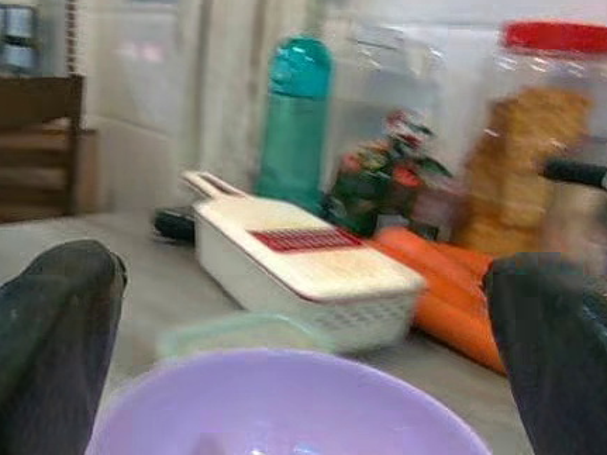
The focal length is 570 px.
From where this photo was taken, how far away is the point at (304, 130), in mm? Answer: It's about 623 mm away.
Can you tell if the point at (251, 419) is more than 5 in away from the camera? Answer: yes
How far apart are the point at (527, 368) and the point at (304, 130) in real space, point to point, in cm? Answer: Around 55.0 cm.
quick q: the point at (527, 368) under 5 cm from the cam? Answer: no
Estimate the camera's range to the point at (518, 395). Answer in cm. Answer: Around 9.1 cm.
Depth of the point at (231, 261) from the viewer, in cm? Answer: Close to 47.7 cm.
